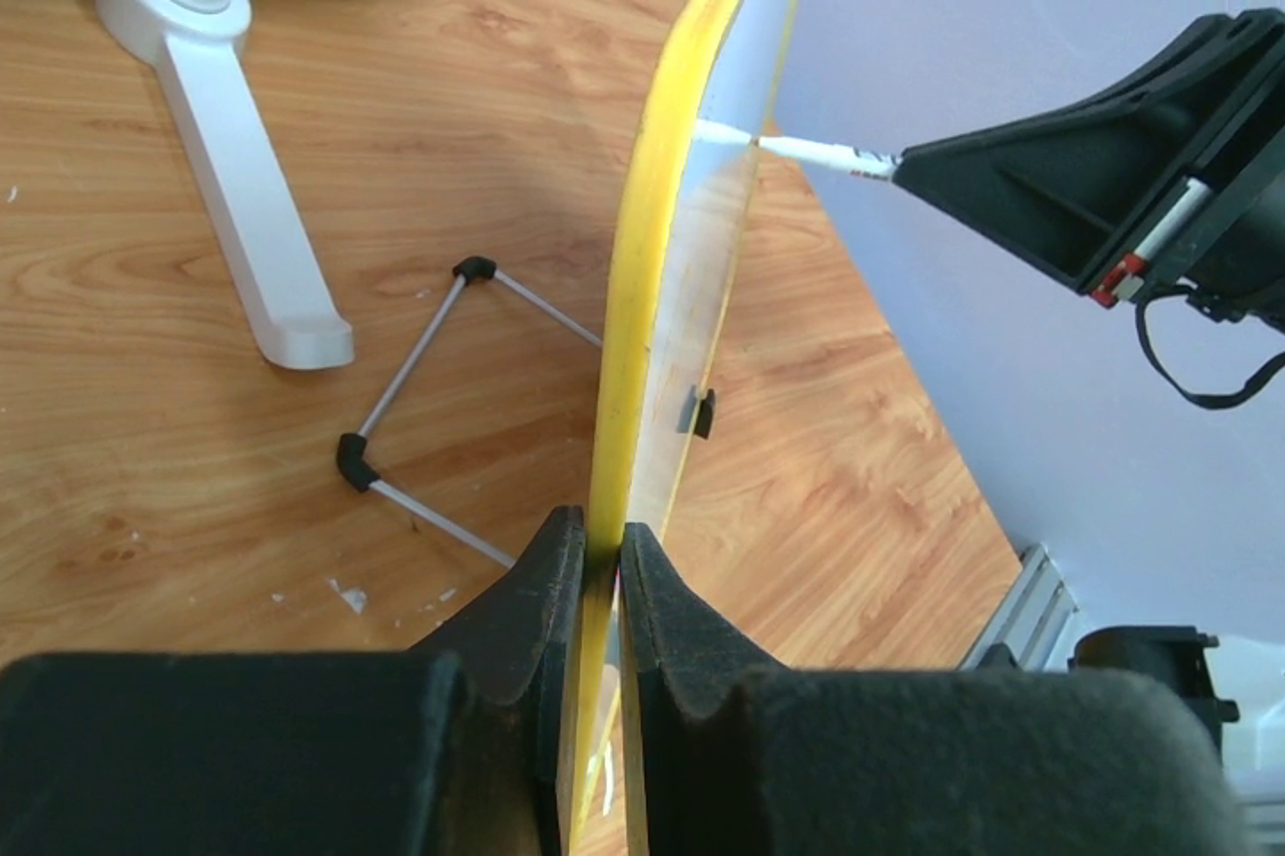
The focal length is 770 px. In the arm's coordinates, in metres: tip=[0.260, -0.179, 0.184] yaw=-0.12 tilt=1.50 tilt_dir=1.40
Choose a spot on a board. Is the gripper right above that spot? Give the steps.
Board: at (682, 152)
Where the gripper would land: (293, 715)
Error right in the picture ~ -0.041 m (as if seen from straight overhead; perspective puts the point's pixel right of the landing spot)
Error up in the picture ~ 0.007 m
Picture right, in the arm's axes = (cos(yaw), sin(yaw)) = (cos(-0.12), sin(-0.12)) = (0.993, -0.120)
Picture up, in the arm's axes = (-sin(yaw), cos(yaw)) = (0.120, 0.993)
Move = error right * picture right + error up * picture up = -0.041 * (0.993, -0.120) + 0.007 * (0.120, 0.993) = (-0.040, 0.012) m
Goal = tip + move = (0.260, -0.179) + (-0.040, 0.012) = (0.220, -0.167) m
Distance to move = sqrt((-0.040)**2 + 0.012**2) = 0.042 m
Lined up (within 0.02 m)? 0.042 >= 0.02, so no
